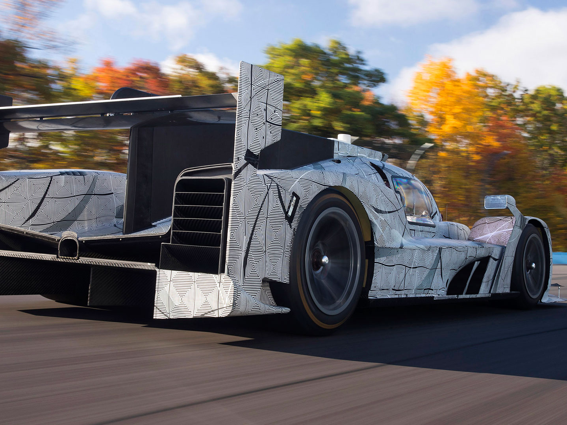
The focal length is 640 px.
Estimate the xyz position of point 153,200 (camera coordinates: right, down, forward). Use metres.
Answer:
(-1.02, -0.09, 4.98)

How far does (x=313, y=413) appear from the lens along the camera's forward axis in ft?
8.36

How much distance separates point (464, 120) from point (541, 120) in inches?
882

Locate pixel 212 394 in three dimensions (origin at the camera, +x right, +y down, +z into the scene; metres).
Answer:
(-0.31, 0.79, 2.76)

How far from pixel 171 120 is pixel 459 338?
101 inches

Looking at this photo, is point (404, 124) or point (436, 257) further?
point (404, 124)

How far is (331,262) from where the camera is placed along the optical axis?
4.33 meters

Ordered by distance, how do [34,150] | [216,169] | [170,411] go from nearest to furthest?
[170,411] < [216,169] < [34,150]

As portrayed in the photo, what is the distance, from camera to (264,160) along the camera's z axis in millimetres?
3775

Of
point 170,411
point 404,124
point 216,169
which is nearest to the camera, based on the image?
point 170,411

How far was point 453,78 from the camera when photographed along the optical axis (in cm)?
3034

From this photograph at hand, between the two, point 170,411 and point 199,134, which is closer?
point 170,411

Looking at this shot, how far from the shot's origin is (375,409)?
8.85ft

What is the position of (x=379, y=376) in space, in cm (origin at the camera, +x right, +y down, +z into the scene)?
(49, 84, 330)

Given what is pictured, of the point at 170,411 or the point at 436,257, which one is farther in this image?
the point at 436,257

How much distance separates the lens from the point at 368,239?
4.61 metres

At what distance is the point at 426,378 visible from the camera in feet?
10.9

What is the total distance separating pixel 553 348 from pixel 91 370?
10.2 ft

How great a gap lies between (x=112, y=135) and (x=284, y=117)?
21.3ft

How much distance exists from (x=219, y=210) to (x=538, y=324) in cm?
343

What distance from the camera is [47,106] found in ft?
14.5

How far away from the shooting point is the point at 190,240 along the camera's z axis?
145 inches

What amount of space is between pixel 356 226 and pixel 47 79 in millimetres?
15679
